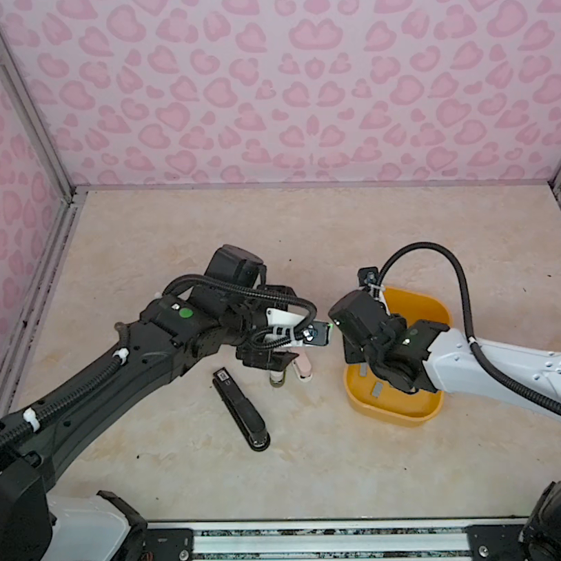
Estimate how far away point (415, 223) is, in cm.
116.3
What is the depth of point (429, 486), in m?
0.815
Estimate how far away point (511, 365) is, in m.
0.535
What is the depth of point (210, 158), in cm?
120.9
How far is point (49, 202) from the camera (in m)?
1.214
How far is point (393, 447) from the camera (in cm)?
85.3
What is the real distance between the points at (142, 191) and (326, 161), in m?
0.447
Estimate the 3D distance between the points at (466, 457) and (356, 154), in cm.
67.4
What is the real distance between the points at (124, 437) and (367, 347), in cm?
45.8
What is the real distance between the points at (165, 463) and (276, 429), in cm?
18.8
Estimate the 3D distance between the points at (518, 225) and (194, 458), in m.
0.837
